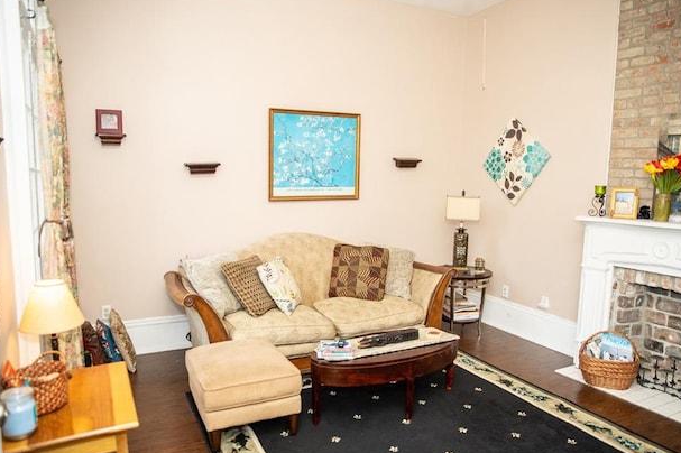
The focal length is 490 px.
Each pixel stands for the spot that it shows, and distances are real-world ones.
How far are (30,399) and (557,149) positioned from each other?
165 inches

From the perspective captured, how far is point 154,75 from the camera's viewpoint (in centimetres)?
396

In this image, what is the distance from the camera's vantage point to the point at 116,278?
3.97 m

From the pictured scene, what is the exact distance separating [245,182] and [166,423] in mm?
2120

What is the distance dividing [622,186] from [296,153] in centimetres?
273

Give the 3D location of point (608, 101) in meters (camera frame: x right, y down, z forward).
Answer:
(2.14, -1.00, 3.90)

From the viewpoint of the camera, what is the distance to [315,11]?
4.49 metres

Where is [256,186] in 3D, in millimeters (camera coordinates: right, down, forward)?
(-756, -357, 4399)

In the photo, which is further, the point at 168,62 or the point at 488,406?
the point at 168,62

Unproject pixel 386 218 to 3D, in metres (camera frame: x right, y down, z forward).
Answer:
(0.48, -0.09, 5.06)

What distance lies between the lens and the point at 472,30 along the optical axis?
5.18 meters

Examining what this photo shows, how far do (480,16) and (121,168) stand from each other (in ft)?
12.5

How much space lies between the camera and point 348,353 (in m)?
2.99

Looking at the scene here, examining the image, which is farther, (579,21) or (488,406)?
(579,21)

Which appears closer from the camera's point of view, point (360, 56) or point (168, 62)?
point (168, 62)

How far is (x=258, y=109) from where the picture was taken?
435 cm

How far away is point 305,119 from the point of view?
4.53 metres

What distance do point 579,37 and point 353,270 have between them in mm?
2731

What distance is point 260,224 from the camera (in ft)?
14.6

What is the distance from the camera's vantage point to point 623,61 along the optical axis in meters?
3.78

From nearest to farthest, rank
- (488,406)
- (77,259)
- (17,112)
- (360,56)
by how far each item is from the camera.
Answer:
(17,112) < (488,406) < (77,259) < (360,56)

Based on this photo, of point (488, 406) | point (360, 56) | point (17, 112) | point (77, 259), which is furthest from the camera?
point (360, 56)

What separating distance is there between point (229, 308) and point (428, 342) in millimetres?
1466
